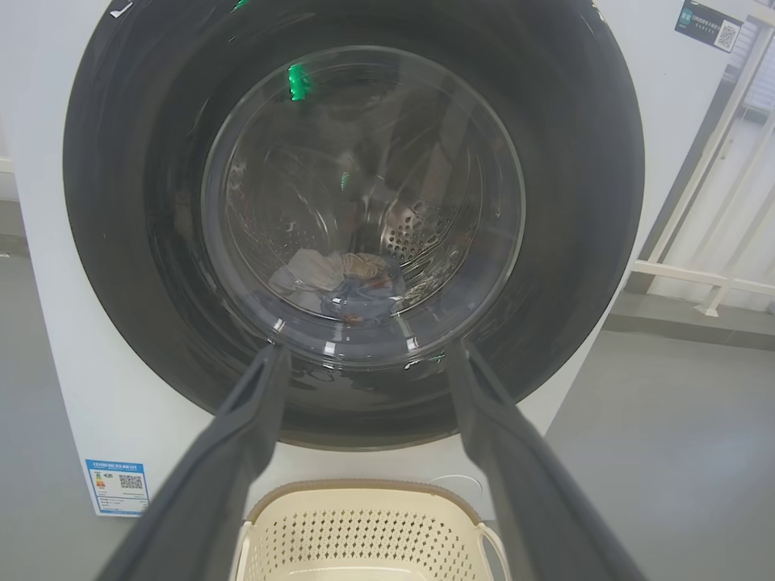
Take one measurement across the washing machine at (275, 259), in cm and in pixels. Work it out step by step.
Physical size ~ 53.9 cm
Edges: (32, 259), (631, 259)
Size in pixels = 631 - 32 = 599 px
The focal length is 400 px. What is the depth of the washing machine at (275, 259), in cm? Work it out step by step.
Distance = focal length * physical size / size in pixels = 400 * 53.9 / 599 = 36.0 cm
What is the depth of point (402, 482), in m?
0.497
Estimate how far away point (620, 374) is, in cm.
108.5
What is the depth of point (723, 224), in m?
1.343
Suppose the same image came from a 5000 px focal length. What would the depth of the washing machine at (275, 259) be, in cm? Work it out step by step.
Distance = focal length * physical size / size in pixels = 5000 * 53.9 / 599 = 449.9 cm
